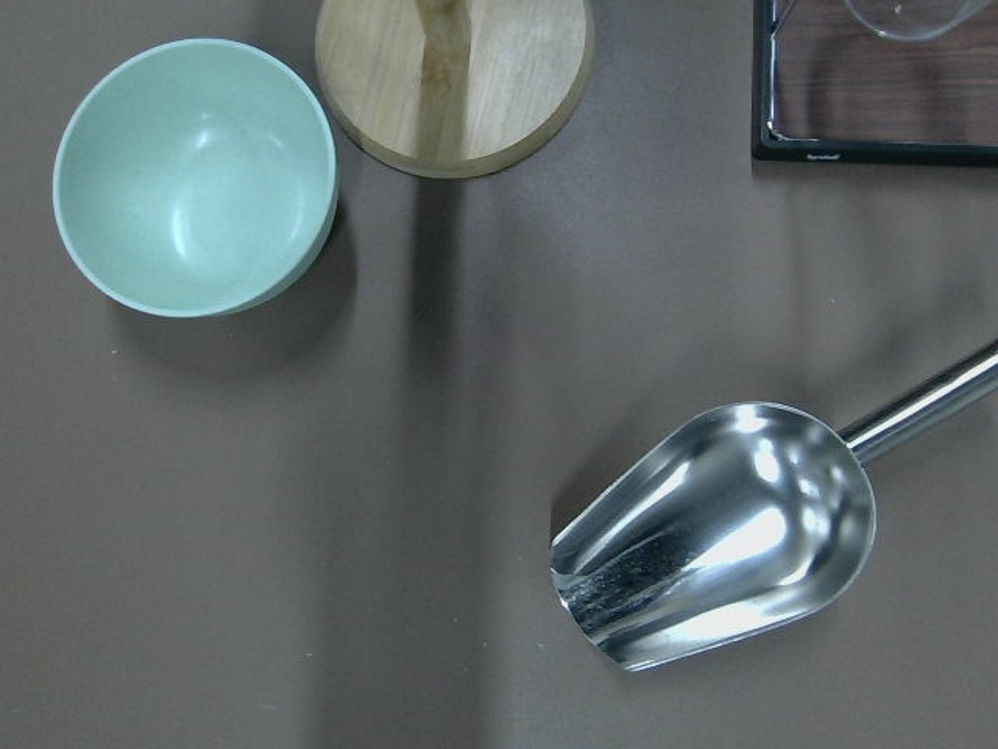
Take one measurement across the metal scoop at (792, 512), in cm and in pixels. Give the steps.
True size ~ 9.4 cm
Edge pixels: (753, 402), (825, 605)
Size in pixels = sqrt((825 - 753)**2 + (605 - 402)**2) = 215 px
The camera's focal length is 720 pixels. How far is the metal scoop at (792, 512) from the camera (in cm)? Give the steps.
Depth = focal length * true size / size in pixels = 720 * 9.4 / 215 = 31.5 cm
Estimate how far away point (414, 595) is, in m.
0.36
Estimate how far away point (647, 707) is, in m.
0.35
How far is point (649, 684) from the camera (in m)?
0.35
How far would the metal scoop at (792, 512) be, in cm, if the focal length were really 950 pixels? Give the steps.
Depth = focal length * true size / size in pixels = 950 * 9.4 / 215 = 41.5 cm
